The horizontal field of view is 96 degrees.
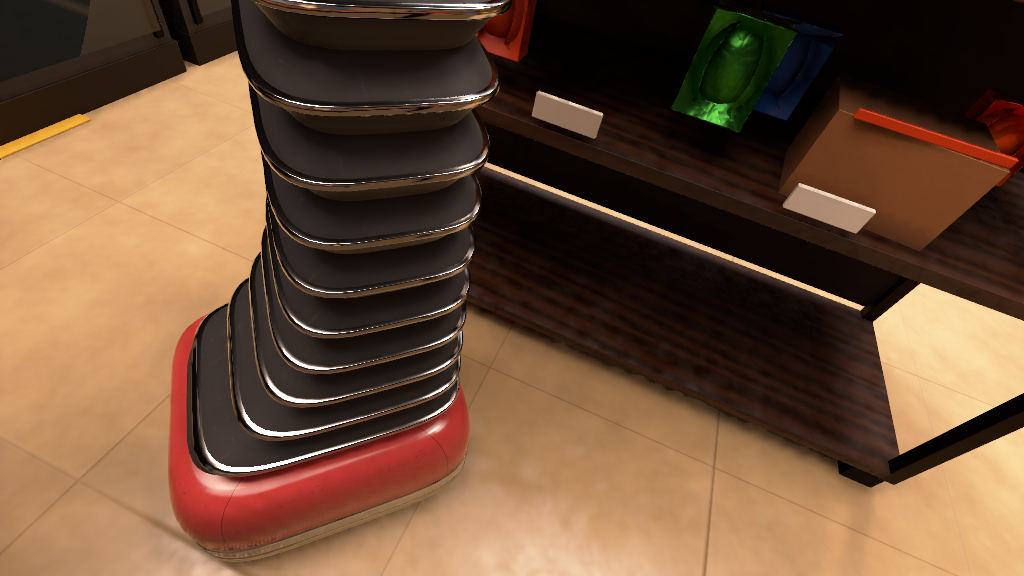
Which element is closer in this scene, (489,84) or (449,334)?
(489,84)

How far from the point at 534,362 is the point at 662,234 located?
0.779 m

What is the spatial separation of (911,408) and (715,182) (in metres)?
1.109

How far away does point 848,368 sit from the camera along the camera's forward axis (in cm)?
128.9

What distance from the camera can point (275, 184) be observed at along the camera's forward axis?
49.0cm

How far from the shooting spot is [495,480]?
1.022 m

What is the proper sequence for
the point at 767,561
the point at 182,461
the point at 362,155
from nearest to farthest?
the point at 362,155, the point at 182,461, the point at 767,561

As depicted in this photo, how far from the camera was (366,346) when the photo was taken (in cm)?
61.2

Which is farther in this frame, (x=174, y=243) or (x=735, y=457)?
(x=174, y=243)

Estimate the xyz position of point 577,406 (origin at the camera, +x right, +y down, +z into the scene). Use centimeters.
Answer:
(16.5, 29.9, 117.7)

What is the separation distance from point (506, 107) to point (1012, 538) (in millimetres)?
1577

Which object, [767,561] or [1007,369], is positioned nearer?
[767,561]

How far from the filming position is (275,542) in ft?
2.620

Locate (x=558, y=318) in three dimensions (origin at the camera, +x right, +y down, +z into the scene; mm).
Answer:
(123, 81, 1233)

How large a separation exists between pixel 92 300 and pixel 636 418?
1.379 meters

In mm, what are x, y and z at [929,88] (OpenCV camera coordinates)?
(924, -442, 1033)

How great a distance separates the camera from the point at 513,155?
1.547 m

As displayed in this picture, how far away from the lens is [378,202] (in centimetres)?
46.1

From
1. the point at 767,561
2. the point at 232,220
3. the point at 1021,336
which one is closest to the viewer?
the point at 767,561

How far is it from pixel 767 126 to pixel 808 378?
2.223ft

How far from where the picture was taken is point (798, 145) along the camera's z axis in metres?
0.855

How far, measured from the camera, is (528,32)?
2.746 ft

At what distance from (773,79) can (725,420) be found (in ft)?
2.709
